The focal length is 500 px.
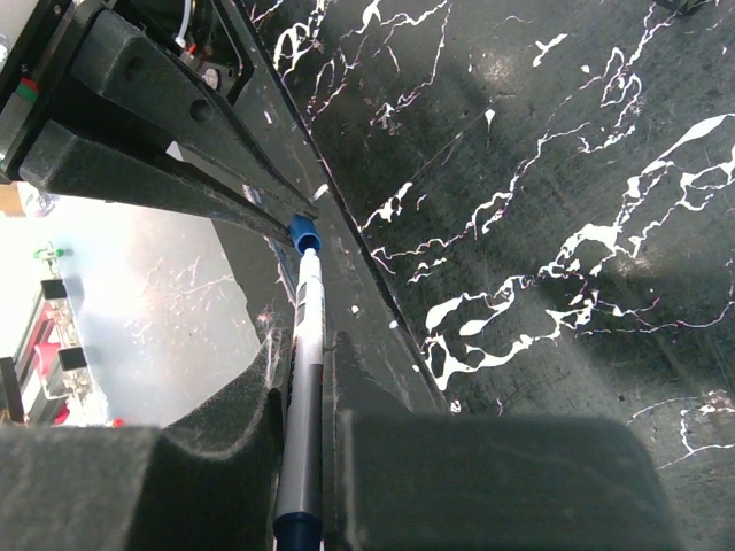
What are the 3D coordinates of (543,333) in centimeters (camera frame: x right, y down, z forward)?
(7.7, 2.6, 22.2)

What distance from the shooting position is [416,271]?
0.27 m

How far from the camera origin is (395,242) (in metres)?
0.27

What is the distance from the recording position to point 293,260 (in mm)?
335

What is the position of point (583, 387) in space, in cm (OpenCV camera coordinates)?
(9.0, 4.7, 21.3)

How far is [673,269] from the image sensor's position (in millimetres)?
188

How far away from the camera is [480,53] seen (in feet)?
0.76

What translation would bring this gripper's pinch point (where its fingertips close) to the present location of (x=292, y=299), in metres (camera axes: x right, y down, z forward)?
(-0.034, -0.003, 0.185)

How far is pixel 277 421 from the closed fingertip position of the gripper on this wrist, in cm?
6.9

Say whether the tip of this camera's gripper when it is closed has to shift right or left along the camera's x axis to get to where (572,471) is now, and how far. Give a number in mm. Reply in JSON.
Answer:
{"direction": "right", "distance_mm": 30}

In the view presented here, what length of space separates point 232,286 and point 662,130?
29.3cm

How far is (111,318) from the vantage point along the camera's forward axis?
56.2 cm

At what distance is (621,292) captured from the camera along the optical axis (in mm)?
200

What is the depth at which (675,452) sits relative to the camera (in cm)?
19.2

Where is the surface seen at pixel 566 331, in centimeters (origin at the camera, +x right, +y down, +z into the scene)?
(8.4, 2.4, 21.6)

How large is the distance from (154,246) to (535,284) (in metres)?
0.37

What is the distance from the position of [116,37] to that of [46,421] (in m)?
0.83

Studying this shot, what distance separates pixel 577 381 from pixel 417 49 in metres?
0.18

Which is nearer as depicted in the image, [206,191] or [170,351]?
[206,191]

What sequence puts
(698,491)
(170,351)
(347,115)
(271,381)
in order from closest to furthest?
(271,381) → (698,491) → (347,115) → (170,351)

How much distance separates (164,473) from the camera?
36 mm

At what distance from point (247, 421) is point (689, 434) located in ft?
0.59

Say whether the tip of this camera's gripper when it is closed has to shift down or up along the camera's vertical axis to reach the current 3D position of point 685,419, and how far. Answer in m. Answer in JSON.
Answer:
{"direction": "down", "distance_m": 0.034}

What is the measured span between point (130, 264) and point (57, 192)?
0.39 m

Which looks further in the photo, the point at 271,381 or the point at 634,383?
the point at 634,383

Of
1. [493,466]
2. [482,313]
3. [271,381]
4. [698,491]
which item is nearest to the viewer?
[493,466]
